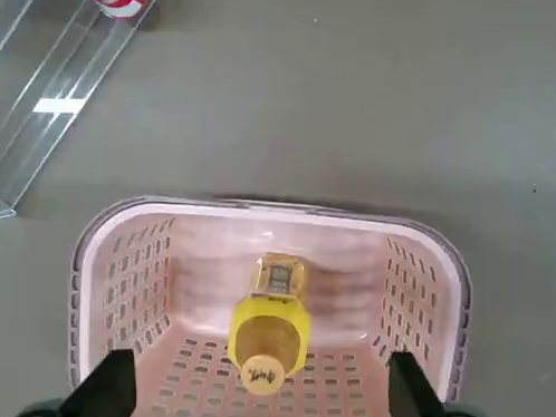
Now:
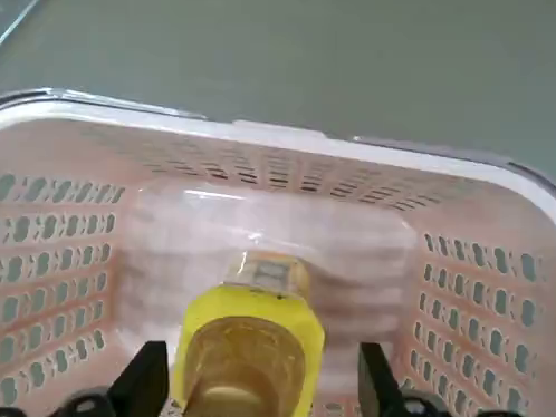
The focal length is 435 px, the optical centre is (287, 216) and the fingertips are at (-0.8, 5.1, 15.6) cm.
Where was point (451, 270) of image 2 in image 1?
[401, 265]
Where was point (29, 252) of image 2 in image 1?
[129, 275]
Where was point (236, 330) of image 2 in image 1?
[261, 323]
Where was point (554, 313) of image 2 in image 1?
[442, 302]
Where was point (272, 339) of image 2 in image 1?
[282, 327]
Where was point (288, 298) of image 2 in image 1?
[289, 302]
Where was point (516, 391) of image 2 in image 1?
[427, 345]
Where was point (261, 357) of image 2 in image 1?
[275, 338]
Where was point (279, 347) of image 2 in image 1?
[284, 332]
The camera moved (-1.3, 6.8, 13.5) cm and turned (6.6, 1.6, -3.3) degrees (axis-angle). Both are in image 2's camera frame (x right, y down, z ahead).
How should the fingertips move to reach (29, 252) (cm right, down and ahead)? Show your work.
Same point in image 1: (129, 275)
Lens distortion: small
Corrected for the turn = (129, 275) rotated by (-6.6, -1.6, 3.3) degrees = (107, 318)
Shift in x = 107 - 29 = 78 px
Pixels from centre = 107 - 287 = -180 px
Depth = (focal length * move right - pixels from centre * move ahead) / shift = (435 * (-1.3) - (-180) * 13.5) / 78 = (-565.5 - (-2430)) / 78 = 1864.5 / 78 = 23.9 cm
Right of the camera ~ -14.4 cm
Down from the camera ~ 2.0 cm
From the fingertips = (right, down, depth) - fingertips = (-14.4, 2.0, 23.9) - (-0.8, 5.1, 15.6) = (-13.6, -3.1, 8.3) cm
Would closing now pinch that exact spot? no
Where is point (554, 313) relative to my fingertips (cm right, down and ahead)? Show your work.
Same point in image 1: (442, 302)
Lens distortion: small
Corrected for the turn = (442, 302) rotated by (-6.6, -1.6, 3.3) degrees = (426, 363)
Shift in x = 426 - 554 = -128 px
Pixels from centre = 426 - 287 = 139 px
Depth = (focal length * move right - pixels from centre * move ahead) / shift = (435 * (-1.3) - 139 * 13.5) / (-128) = (-565.5 - 1876.5) / (-128) = -2442 / (-128) = 19.1 cm
Right of the camera ~ 11.9 cm
Down from the camera ~ 4.3 cm
From the fingertips = (right, down, depth) - fingertips = (11.9, 4.3, 19.1) - (-0.8, 5.1, 15.6) = (12.7, -0.8, 3.5) cm
Would closing now pinch that exact spot? no
